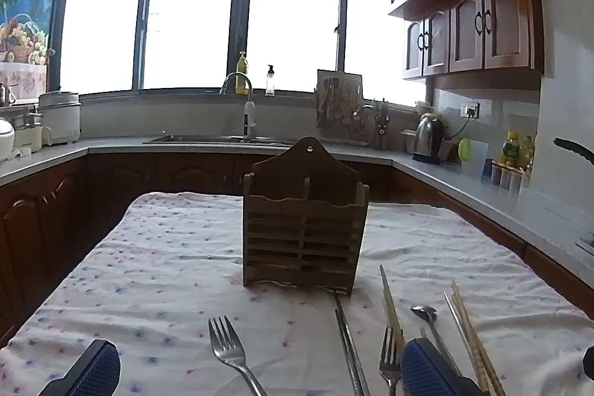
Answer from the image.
Hit the kettle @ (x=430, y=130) sideways toward the nearest side edge of the frame. Which way is that, left or right? Return JSON.
Answer: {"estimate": "right"}
Is the right half of the image free of the kettle? Return JSON.
Answer: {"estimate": "no"}
